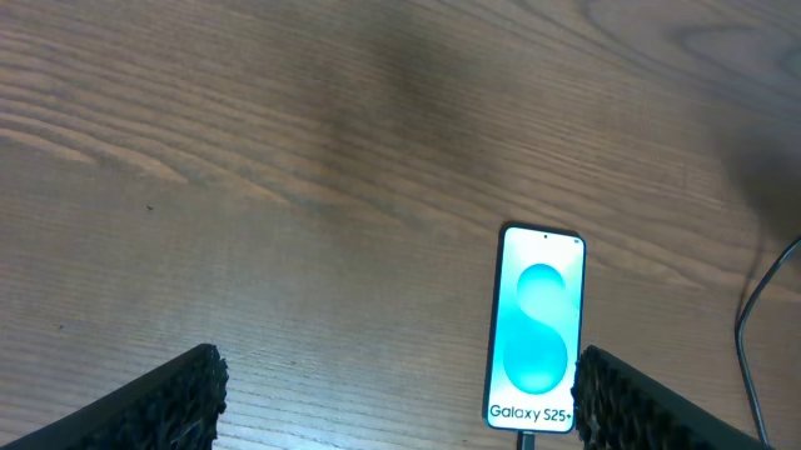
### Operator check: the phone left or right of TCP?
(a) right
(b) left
(a)

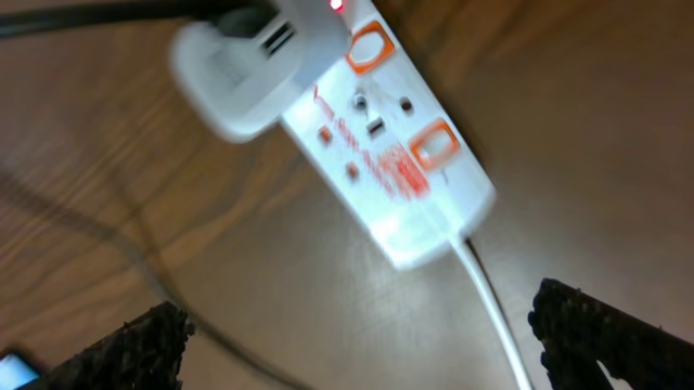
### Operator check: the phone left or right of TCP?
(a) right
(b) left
(b)

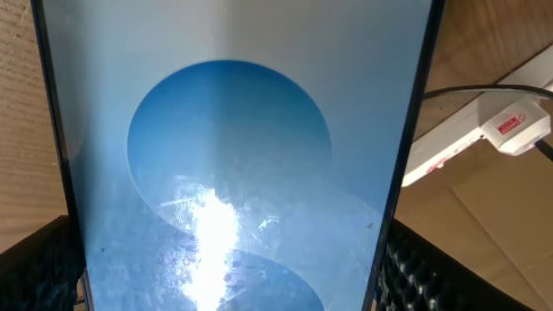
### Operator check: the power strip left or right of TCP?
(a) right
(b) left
(a)

